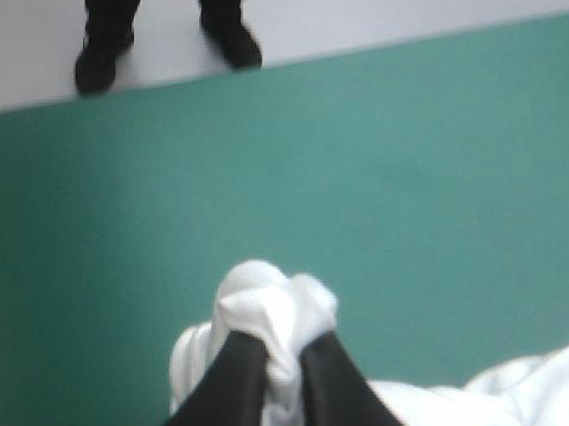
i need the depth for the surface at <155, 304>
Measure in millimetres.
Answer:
547 mm
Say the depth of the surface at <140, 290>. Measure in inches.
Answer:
22 in
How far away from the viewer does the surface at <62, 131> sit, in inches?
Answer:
25 in
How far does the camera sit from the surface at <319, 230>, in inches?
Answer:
24 in
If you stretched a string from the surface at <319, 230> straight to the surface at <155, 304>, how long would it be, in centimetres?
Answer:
18 cm
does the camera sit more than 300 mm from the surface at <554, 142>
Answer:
yes
